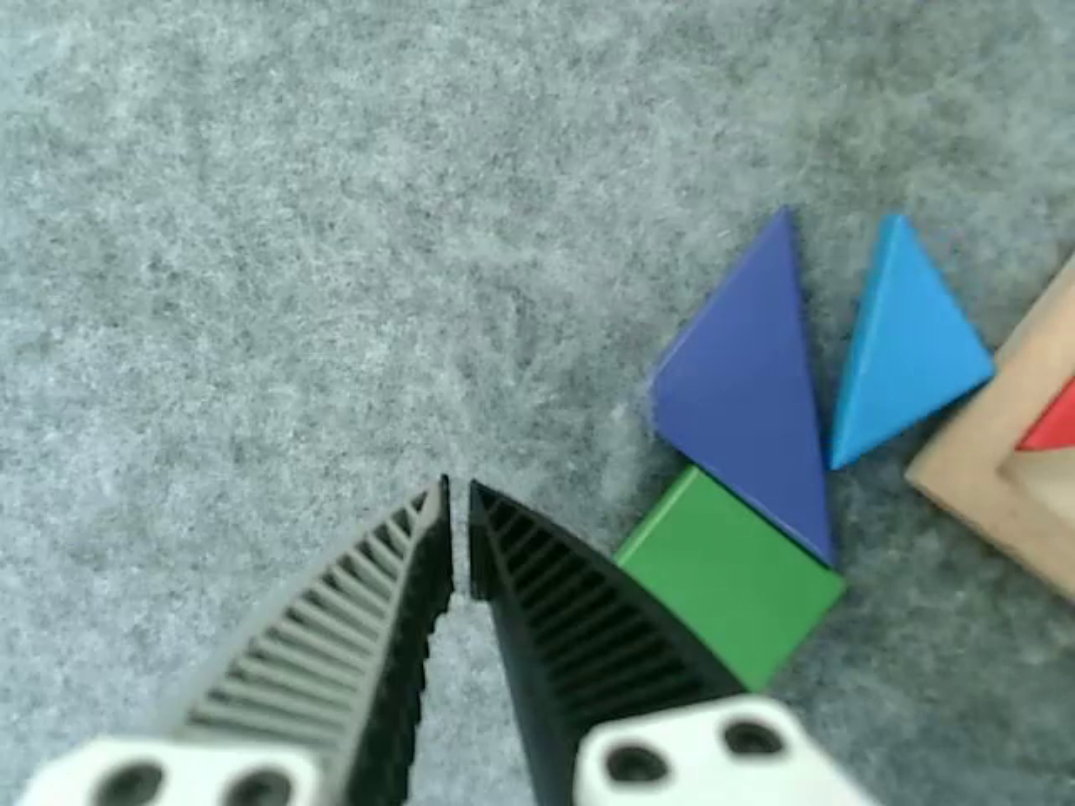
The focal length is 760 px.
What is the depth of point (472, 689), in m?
0.153
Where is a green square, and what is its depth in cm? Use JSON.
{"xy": [731, 573], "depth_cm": 13.8}
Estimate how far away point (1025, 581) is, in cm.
14.3
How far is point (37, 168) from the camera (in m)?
0.160
